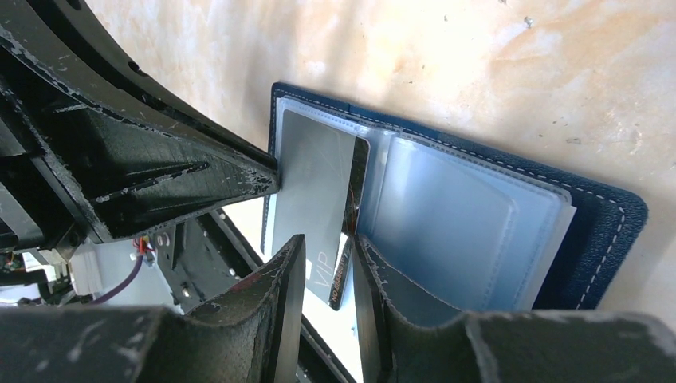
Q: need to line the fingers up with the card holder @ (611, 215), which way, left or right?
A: Right
